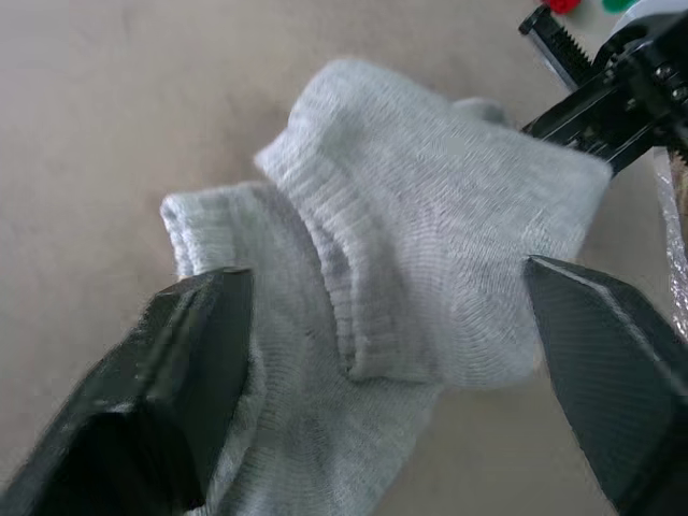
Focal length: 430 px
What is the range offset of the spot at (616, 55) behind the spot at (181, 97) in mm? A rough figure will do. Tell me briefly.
Around 34 mm, I think.
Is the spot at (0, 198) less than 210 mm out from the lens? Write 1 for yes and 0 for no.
1
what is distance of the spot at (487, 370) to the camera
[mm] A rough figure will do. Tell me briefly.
The spot at (487, 370) sits about 110 mm away.
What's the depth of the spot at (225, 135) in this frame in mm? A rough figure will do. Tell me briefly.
I'd say 119 mm.
